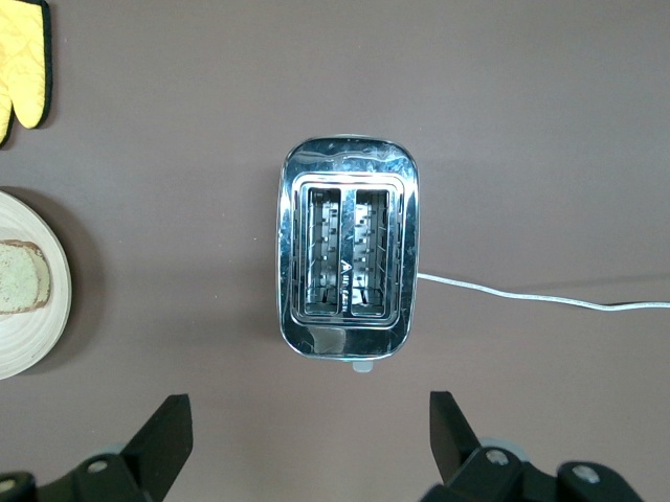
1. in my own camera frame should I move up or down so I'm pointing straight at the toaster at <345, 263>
up
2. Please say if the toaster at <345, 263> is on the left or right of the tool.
right
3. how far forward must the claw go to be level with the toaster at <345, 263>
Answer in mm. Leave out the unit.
285
